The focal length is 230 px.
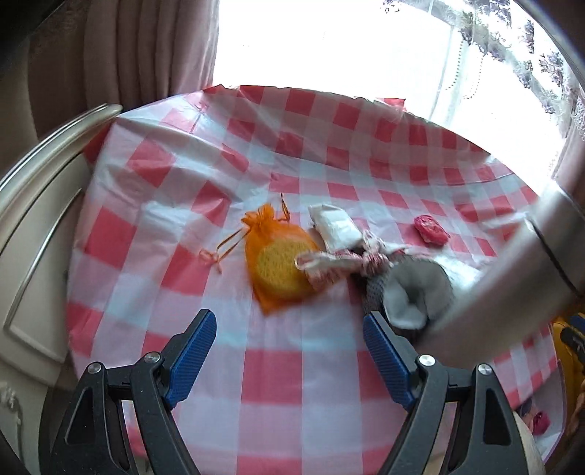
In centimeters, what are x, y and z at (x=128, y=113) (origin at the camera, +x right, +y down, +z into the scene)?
(-20.7, -17.8, 19.4)

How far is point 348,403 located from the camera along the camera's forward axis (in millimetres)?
174

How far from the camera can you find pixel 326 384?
0.614 ft

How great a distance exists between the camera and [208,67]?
0.344 metres

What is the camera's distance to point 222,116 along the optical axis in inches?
15.44

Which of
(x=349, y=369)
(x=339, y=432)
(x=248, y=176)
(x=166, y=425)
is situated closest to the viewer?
(x=166, y=425)

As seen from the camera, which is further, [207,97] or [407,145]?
[407,145]

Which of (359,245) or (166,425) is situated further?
(359,245)

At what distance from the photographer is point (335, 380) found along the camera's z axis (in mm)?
190

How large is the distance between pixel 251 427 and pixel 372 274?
0.192 m

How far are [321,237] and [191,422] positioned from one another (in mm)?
282

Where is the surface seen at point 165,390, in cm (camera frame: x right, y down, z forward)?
(-4.2, 4.7, 5.8)

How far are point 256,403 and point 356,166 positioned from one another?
0.492m

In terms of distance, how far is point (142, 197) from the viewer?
228 millimetres

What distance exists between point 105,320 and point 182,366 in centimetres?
18.4

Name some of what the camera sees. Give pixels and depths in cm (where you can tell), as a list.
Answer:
- orange mesh drawstring bag [279, 256]
- white packet [333, 225]: 29.2 cm
- small pink purse [431, 227]: 33.2 cm

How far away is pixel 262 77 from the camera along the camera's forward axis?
0.412 m

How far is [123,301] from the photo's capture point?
7.51 inches
